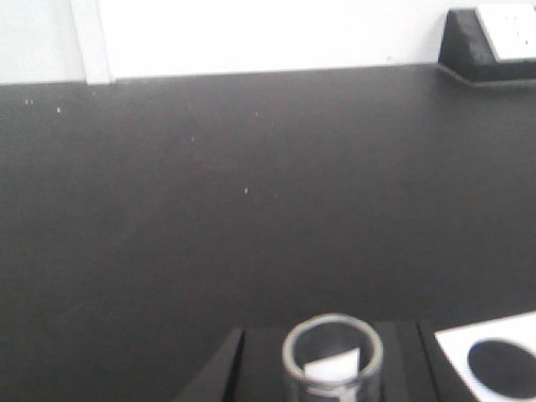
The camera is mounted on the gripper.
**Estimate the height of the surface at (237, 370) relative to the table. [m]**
0.136

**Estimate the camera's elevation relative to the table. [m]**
0.215

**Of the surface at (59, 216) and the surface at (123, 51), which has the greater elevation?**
surface at (123, 51)

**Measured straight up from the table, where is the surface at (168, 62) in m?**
0.016

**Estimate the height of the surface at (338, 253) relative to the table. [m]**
0.000

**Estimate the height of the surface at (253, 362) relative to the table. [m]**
0.136

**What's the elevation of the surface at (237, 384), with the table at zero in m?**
0.137

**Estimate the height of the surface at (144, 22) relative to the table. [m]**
0.060

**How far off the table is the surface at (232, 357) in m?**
0.136

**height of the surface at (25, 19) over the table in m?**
0.067

